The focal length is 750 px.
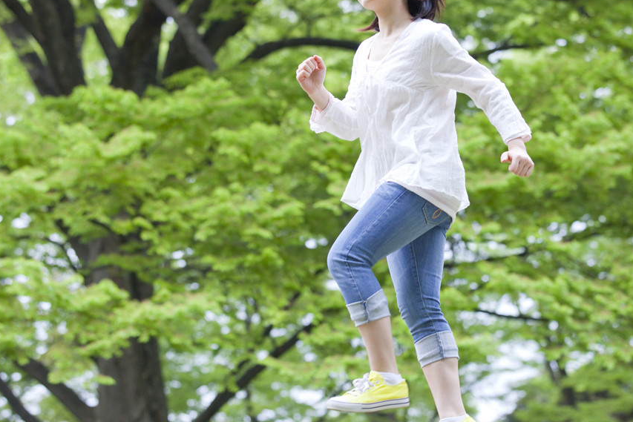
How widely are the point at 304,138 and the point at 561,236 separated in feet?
12.0

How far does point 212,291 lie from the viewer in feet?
26.0

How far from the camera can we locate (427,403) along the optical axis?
1464 cm

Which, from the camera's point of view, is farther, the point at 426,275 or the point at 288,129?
the point at 288,129

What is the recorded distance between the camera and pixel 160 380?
991cm

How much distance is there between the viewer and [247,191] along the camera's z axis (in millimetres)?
8263

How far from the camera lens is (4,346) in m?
7.52

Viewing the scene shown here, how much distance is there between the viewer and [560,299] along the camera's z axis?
27.1 feet

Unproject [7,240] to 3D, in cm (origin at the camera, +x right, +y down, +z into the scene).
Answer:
(-333, 32, 820)

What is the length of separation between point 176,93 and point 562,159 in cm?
424

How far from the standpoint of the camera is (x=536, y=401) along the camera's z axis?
16.7m

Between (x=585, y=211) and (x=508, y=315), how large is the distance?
5.67 feet

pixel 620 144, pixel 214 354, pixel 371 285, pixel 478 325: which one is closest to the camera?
pixel 371 285

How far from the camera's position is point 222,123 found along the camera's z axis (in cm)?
849

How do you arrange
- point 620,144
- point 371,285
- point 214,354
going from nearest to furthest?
point 371,285, point 620,144, point 214,354

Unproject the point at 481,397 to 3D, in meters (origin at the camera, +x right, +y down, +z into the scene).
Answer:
(3.43, 3.86, 15.34)

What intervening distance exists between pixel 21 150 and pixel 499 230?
205 inches

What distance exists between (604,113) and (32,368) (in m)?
7.50

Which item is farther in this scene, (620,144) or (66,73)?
(66,73)

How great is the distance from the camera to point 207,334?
1108 centimetres

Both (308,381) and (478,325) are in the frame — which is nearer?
(308,381)

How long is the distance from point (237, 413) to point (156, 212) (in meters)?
7.59

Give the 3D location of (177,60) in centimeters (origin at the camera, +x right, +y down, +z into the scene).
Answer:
(-196, -213, 1066)
